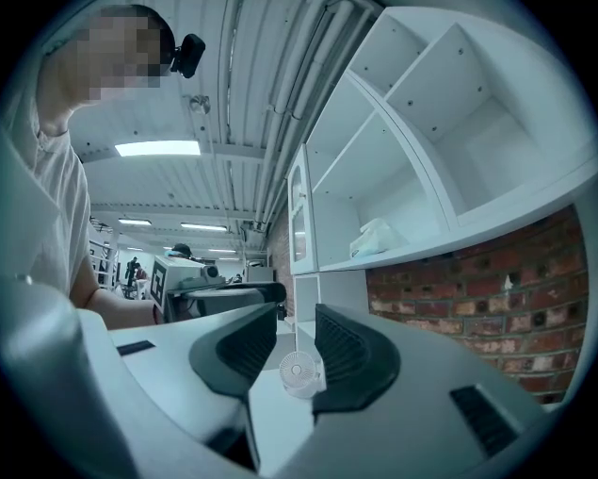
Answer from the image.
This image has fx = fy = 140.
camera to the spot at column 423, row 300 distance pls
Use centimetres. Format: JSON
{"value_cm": 38.5}

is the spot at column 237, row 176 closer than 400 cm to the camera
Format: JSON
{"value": true}

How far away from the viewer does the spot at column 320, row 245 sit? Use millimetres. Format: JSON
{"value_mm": 531}

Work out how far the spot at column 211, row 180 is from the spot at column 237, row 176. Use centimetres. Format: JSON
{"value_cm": 52.6}

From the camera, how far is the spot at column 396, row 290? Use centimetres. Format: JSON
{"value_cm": 49.4}

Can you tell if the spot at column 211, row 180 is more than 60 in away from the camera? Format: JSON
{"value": true}

